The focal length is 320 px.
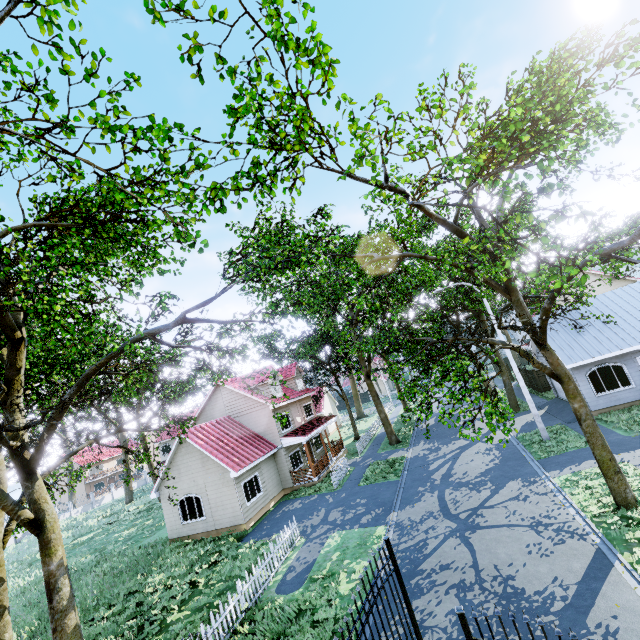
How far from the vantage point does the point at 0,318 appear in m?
9.43

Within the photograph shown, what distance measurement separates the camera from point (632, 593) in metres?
7.50

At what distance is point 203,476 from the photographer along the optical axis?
20.2m

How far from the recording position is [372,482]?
66.5 feet

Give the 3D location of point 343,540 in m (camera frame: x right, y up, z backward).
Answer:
(1.04, -9.78, -14.20)

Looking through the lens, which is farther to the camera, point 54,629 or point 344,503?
point 344,503

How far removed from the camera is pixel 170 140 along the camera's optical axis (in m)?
6.18

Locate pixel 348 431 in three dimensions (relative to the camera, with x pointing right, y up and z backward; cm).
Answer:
(370, -1448, -4156)

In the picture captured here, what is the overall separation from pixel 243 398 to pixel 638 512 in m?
22.2

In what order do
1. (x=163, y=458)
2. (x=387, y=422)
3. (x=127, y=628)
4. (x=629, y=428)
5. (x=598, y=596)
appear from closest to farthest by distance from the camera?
(x=598, y=596) → (x=127, y=628) → (x=629, y=428) → (x=387, y=422) → (x=163, y=458)

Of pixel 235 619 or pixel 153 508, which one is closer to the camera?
pixel 235 619

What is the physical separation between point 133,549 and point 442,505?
2059 centimetres

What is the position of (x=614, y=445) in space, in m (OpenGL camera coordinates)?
(13.40, -5.71, -14.56)

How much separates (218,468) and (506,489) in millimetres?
15737

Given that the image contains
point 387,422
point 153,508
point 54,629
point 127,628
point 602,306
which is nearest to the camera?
point 54,629

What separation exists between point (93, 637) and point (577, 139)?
23.6m

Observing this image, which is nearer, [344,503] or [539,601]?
[539,601]

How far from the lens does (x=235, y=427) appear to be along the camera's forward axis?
2411 centimetres

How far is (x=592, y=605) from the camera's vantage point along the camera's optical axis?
7.51 m

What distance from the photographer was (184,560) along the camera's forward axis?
657 inches

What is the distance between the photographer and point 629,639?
6527 millimetres

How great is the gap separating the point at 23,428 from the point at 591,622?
47.8 ft

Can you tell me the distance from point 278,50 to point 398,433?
32.0 meters
